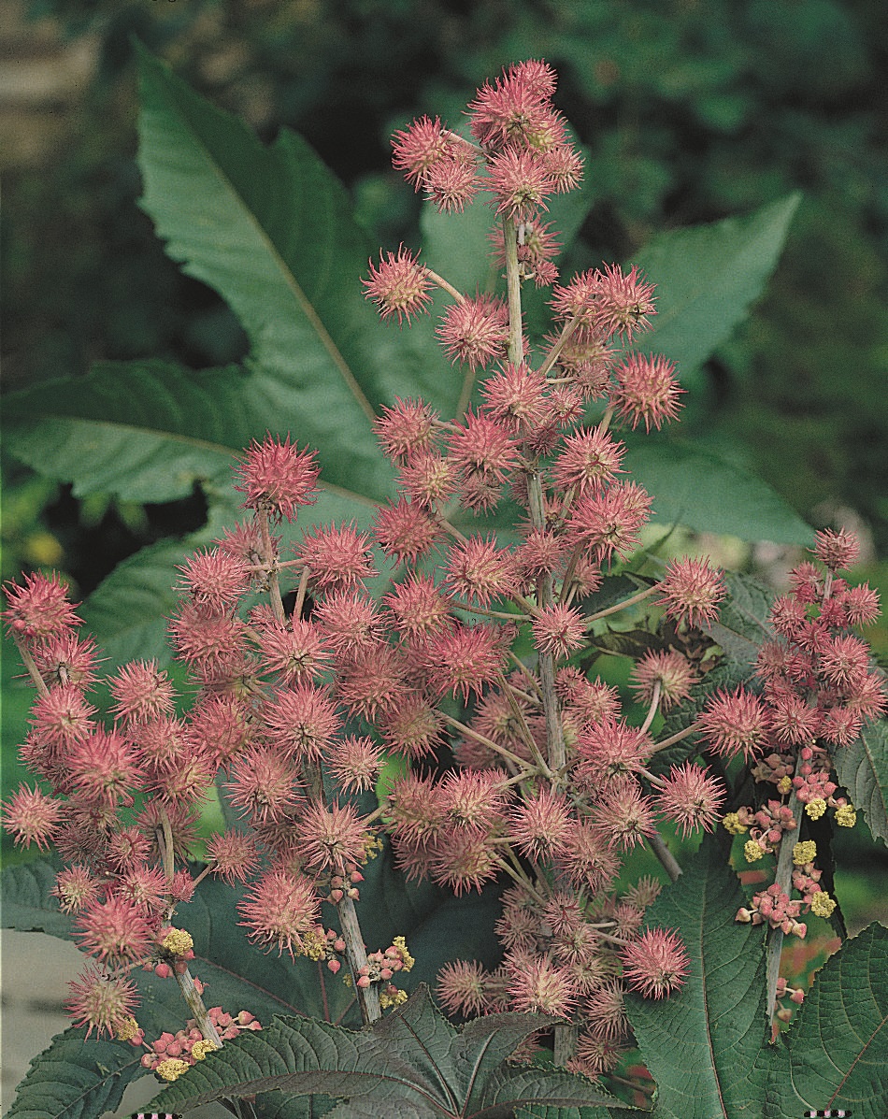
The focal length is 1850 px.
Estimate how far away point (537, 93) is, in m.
0.698
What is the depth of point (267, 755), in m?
0.664
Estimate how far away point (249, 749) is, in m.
0.677
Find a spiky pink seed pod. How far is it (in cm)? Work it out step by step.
Position in the image: (279, 910)
Opposite edges: (266, 948), (292, 874)
Size in the image = sqrt((292 - 266)**2 + (948 - 874)**2) = 78 px
Actual size ~ 2.8 cm
Depth = focal length * actual size / size in the image = 1850 * 2.8 / 78 = 66.4 cm
